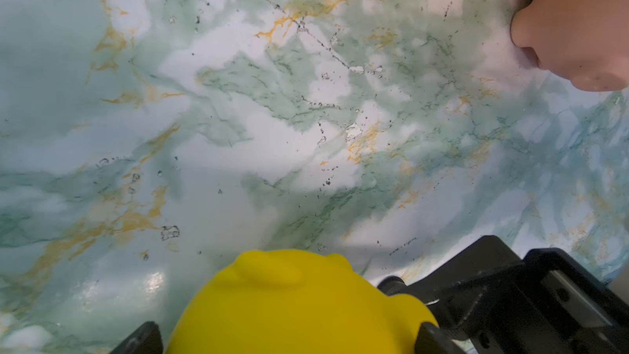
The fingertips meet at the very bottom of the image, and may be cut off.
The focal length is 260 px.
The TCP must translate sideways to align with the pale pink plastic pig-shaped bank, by 20.1 centimetres right.
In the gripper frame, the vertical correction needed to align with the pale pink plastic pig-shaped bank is 10.1 centimetres up.
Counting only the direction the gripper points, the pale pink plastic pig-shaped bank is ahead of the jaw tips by 14.1 centimetres.
